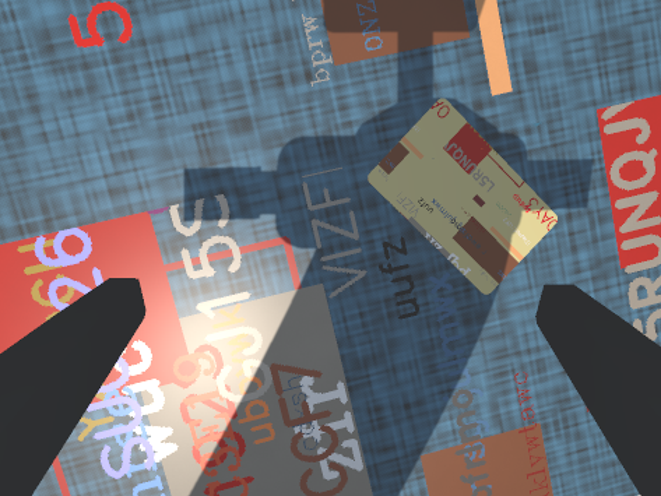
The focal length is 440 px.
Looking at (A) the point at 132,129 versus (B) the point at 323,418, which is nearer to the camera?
(A) the point at 132,129

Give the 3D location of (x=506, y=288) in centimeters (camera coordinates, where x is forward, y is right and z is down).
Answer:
(22.1, 9.0, 2.1)

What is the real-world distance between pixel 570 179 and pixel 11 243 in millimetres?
268

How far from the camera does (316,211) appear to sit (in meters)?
0.209

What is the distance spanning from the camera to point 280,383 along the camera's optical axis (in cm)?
21.6

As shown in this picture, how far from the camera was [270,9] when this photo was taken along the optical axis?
0.198 meters

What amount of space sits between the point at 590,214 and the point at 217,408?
8.30 inches

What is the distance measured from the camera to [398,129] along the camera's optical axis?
209 mm

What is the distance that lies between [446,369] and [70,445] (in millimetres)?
187

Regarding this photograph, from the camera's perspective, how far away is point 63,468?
210 millimetres

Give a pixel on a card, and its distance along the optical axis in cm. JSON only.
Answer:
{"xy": [463, 196], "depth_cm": 21.4}

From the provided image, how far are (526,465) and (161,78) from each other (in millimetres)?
266

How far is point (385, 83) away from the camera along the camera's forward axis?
0.676ft

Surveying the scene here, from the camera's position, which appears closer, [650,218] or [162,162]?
[162,162]

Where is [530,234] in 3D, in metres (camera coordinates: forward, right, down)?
(0.219, 0.100, -0.007)

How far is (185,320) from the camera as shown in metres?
0.209

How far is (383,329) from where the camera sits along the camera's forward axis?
21.8cm
